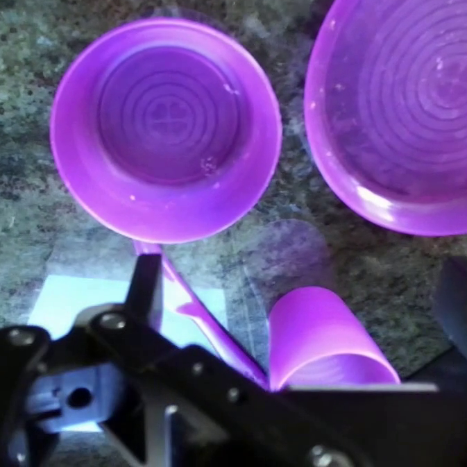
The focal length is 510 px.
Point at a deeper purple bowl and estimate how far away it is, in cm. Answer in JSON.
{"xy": [166, 121], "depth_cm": 30.3}
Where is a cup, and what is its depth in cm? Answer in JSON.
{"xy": [326, 354], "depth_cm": 28.0}
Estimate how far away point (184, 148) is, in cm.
31.2
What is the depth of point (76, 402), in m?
0.11
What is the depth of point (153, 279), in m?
0.14
